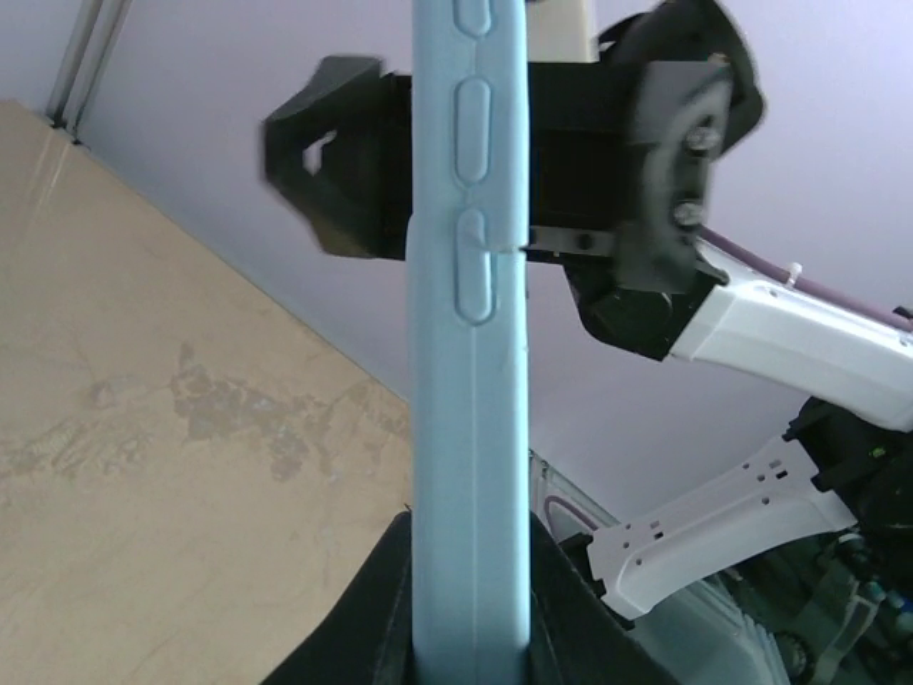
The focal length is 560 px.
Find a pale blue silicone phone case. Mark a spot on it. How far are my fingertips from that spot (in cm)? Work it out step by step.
Where the fingertips would meet: at (466, 541), depth ≈ 9.5 cm
Pale blue silicone phone case: at (471, 103), depth ≈ 5.3 cm
Ahead = object depth - fingertip depth = 5.3 - 9.5 = -4.2 cm
Right of the fingertips ≈ 0.0 cm
Down from the fingertips ≈ -5.7 cm
Straight-line distance = sqrt(ahead^2 + right^2 + down^2) = sqrt((-4.2)^2 + 0.0^2 + (-5.7)^2) = 7.1 cm
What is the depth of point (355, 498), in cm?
56.2
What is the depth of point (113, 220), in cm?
60.8
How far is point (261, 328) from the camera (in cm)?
64.4
